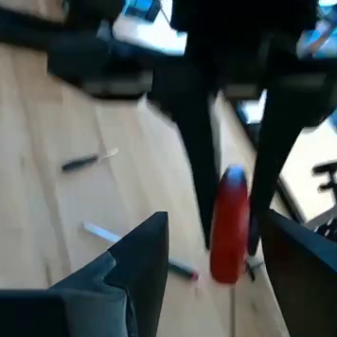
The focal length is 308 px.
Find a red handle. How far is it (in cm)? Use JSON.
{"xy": [229, 227], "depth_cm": 11.7}
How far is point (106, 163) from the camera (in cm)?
45.2
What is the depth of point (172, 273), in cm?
41.2
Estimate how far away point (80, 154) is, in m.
0.435
